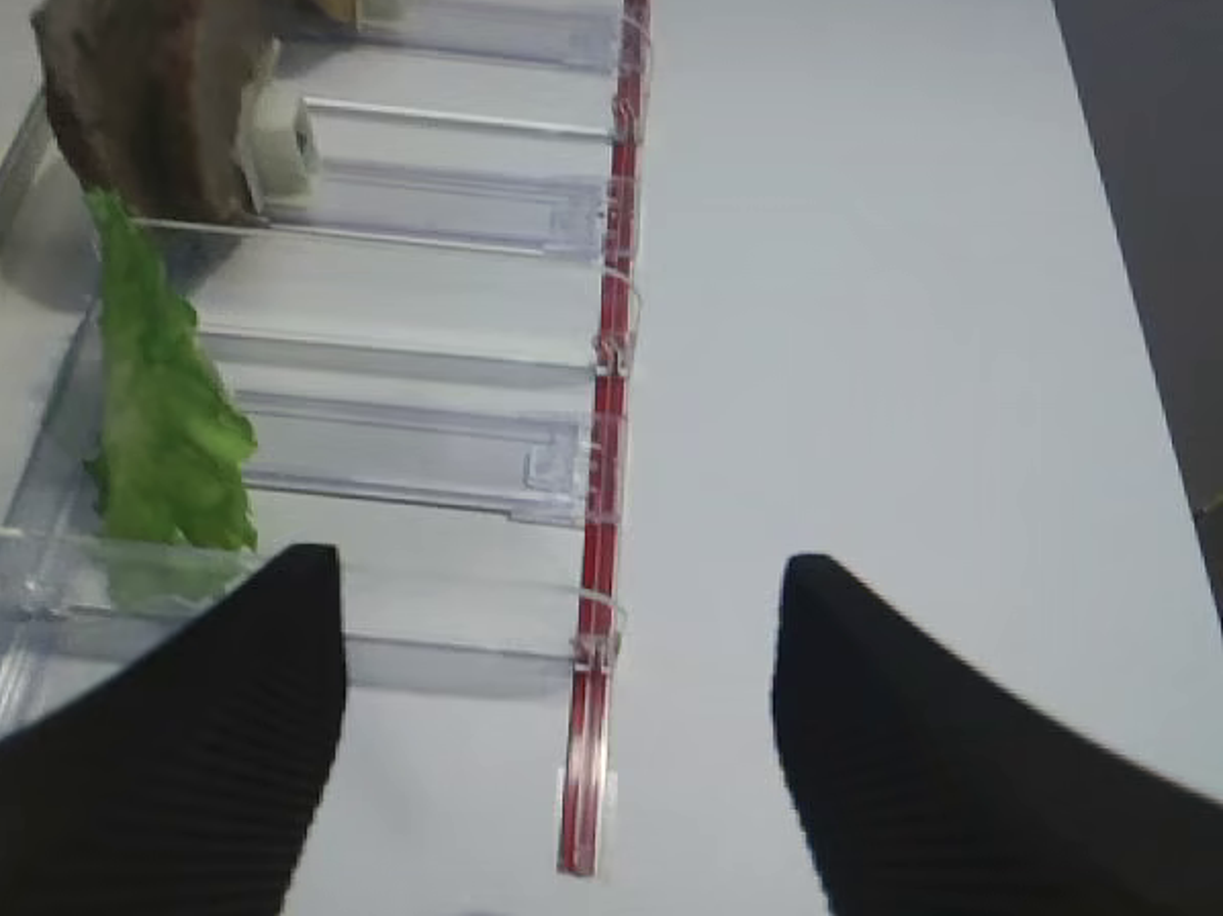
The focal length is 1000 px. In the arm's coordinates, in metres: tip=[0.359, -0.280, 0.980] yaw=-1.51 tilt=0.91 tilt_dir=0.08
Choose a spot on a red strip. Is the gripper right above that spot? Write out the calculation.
Red strip: at (590, 712)
Going straight down, the gripper lands at: (581, 818)
Offset right in the picture ≈ 0.003 m
Offset up in the picture ≈ 0.028 m
Picture right, in the arm's axes = (cos(yaw), sin(yaw)) = (cos(-1.51), sin(-1.51)) = (0.061, -0.998)
Picture up, in the arm's axes = (-sin(yaw), cos(yaw)) = (0.998, 0.061)
Move = offset right × picture right + offset up × picture up = 0.003 × (0.061, -0.998) + 0.028 × (0.998, 0.061) = (0.028, -0.001) m
Target = tip + move = (0.359, -0.280) + (0.028, -0.001) = (0.387, -0.281) m
Distance to move = √(0.028² + (-0.001)²) = 0.028 m
Lined up (within 0.02 m)? 0.028 ≥ 0.02, so no
